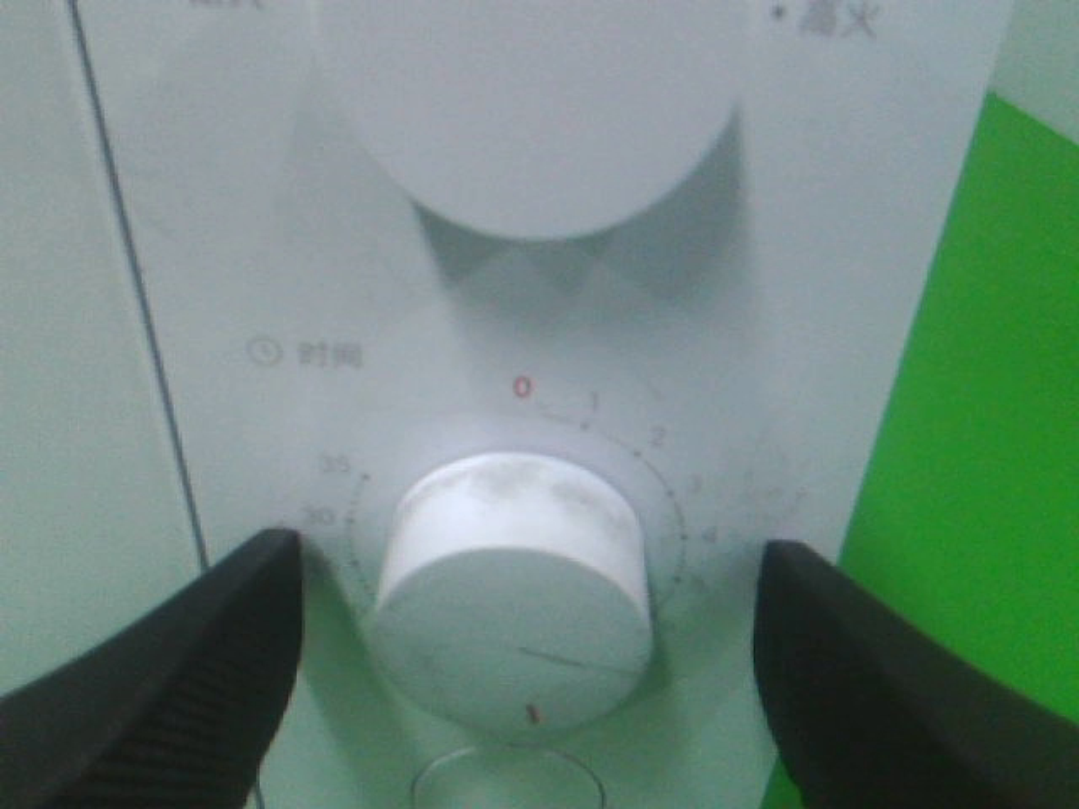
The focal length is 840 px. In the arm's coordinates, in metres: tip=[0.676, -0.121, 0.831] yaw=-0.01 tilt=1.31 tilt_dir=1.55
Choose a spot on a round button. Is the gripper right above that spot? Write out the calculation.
Round button: at (508, 784)
Going straight down, the gripper lands at: (541, 592)
Error right in the image ≈ -0.003 m
Error up in the image ≈ 0.001 m
Image right, in the arm's axes = (cos(yaw), sin(yaw)) = (cos(-0.01), sin(-0.01)) = (1.000, -0.010)
Image up, in the arm's axes = (-sin(yaw), cos(yaw)) = (0.010, 1.000)
Move = error right * image right + error up * image up = -0.003 * (1.000, -0.010) + 0.001 * (0.010, 1.000) = (-0.003, 0.001) m
Target = tip + move = (0.676, -0.121) + (-0.003, 0.001) = (0.673, -0.120) m
Distance to move = sqrt((-0.003)^2 + 0.001^2) = 0.003 m
Lined up (within 0.02 m)? 0.003 < 0.02, so yes
